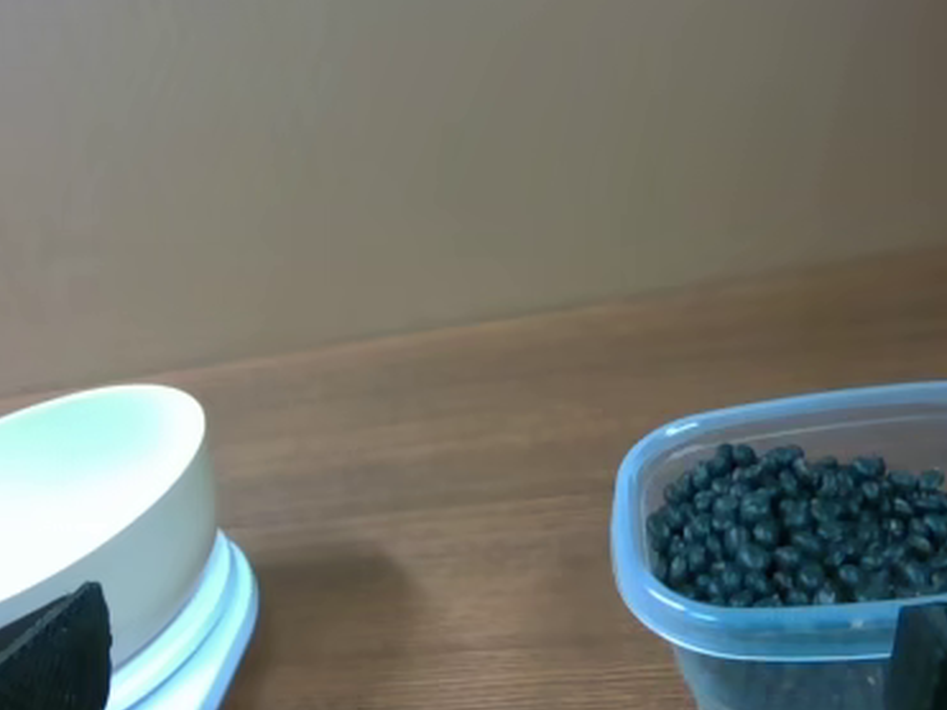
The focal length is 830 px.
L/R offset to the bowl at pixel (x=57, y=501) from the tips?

Left 22.5 centimetres.

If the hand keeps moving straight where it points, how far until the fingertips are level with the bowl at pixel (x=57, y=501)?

26.1 centimetres.

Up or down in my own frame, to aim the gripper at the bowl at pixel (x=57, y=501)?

Down.

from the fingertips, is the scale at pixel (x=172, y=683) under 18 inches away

Yes.

